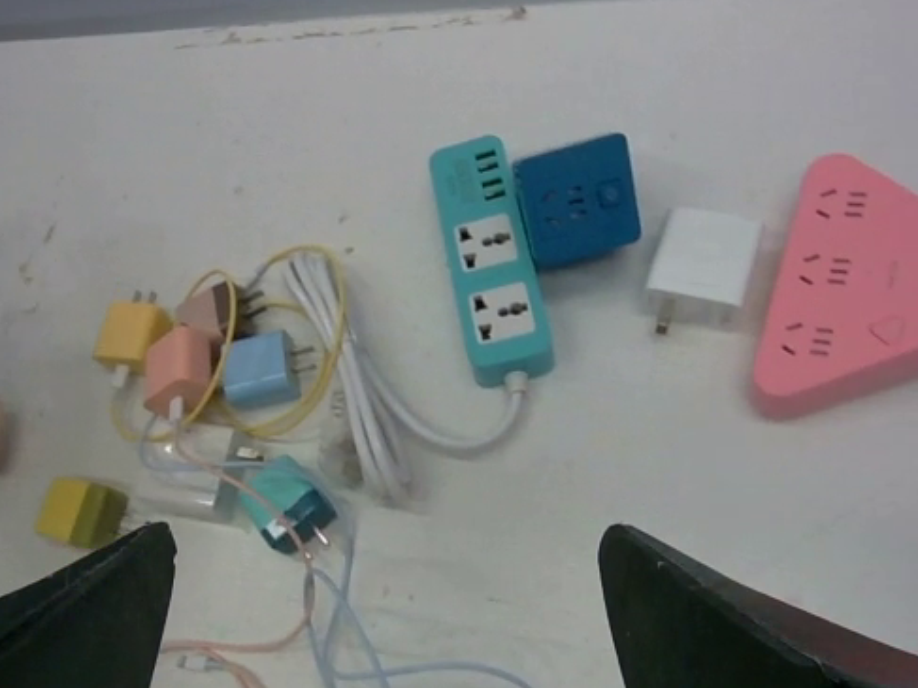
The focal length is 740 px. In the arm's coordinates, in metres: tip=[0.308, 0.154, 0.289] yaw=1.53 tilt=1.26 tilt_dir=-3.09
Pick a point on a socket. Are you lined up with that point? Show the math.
Socket: pixel (487, 255)
Where the gripper would land if it went straight down: (529, 669)
Error right in the picture ~ -0.005 m
Error up in the picture ~ 0.234 m
Picture right, in the arm's axes = (cos(yaw), sin(yaw)) = (cos(1.53), sin(1.53)) = (0.041, 0.999)
Picture up, in the arm's axes = (-sin(yaw), cos(yaw)) = (-0.999, 0.041)
Move = error right * picture right + error up * picture up = -0.005 * (0.041, 0.999) + 0.234 * (-0.999, 0.041) = (-0.234, 0.005) m
Goal = tip + move = (0.308, 0.154) + (-0.234, 0.005) = (0.074, 0.159) m
Length of the move = sqrt((-0.234)**2 + 0.005**2) = 0.234 m
Lined up (within 0.02 m)? 0.234 >= 0.02, so no
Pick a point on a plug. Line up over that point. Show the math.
Plug: pixel (698, 283)
Where the gripper would land if it went straight down: (529, 669)
Error right in the picture ~ 0.109 m
Error up in the picture ~ 0.196 m
Picture right, in the arm's axes = (cos(yaw), sin(yaw)) = (cos(1.53), sin(1.53)) = (0.041, 0.999)
Picture up, in the arm's axes = (-sin(yaw), cos(yaw)) = (-0.999, 0.041)
Move = error right * picture right + error up * picture up = 0.109 * (0.041, 0.999) + 0.196 * (-0.999, 0.041) = (-0.191, 0.117) m
Goal = tip + move = (0.308, 0.154) + (-0.191, 0.117) = (0.117, 0.271) m
Length of the move = sqrt((-0.191)**2 + 0.117**2) = 0.224 m
Lined up before moving (within 0.02 m)? 0.224 >= 0.02, so no
